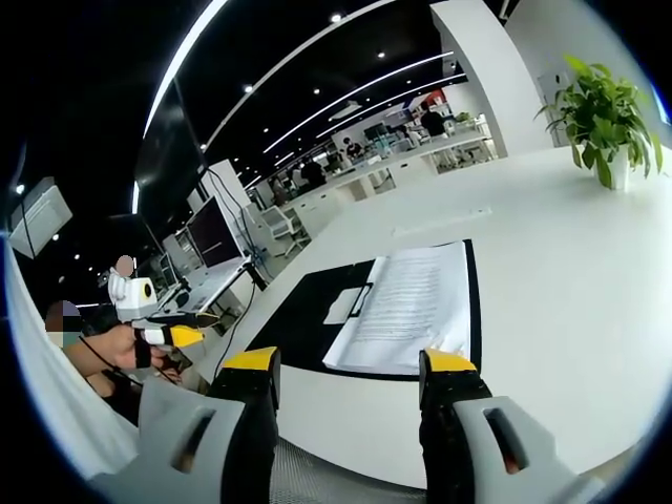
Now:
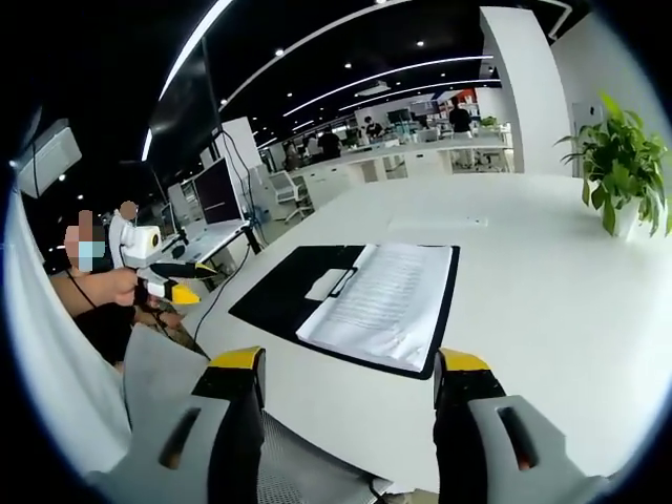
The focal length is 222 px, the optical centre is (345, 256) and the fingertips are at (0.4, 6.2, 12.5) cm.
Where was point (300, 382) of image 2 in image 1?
[337, 412]
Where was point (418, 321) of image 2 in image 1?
[451, 321]
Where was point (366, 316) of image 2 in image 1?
[396, 328]
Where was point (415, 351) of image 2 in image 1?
[459, 350]
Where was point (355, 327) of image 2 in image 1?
[386, 342]
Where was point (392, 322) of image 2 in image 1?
[424, 329]
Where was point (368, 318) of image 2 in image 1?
[397, 330]
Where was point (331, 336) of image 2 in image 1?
[362, 357]
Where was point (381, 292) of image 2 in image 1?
[404, 301]
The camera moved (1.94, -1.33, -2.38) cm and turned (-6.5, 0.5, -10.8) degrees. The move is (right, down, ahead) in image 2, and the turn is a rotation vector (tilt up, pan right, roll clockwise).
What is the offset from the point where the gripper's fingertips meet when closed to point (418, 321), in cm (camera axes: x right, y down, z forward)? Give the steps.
Match in image 1: (451, 321)
Lens distortion: too large to triangulate
Depth ≈ 30.3 cm
Right of the camera ≈ 10.7 cm
Down from the camera ≈ 9.5 cm
Offset = (right, down, depth) - fingertips = (10.7, 9.5, 30.3) - (0.4, 6.2, 12.5) = (10.3, 3.3, 17.8) cm
Between the fingers? no
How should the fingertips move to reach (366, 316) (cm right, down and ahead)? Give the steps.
Match in image 1: (396, 328)
Lens distortion: small
With the camera's turn undone = (396, 328) rotated by (6.5, -0.5, 10.8) degrees = (381, 309)
Disparity in x = 381 - 366 = 15 px
Pixels from centre = 381 - 345 = 36 px
Depth = (focal length * move right - pixels from centre * move ahead) / disparity = (222 * 1.94 - 36 * (-2.38)) / 15 = (430.68 - (-85.68)) / 15 = 516.36 / 15 = 34.4 cm
Right of the camera ≈ 3.5 cm
Down from the camera ≈ 9.6 cm
Offset = (right, down, depth) - fingertips = (3.5, 9.6, 34.4) - (0.4, 6.2, 12.5) = (3.1, 3.4, 21.9) cm
Between the fingers? no
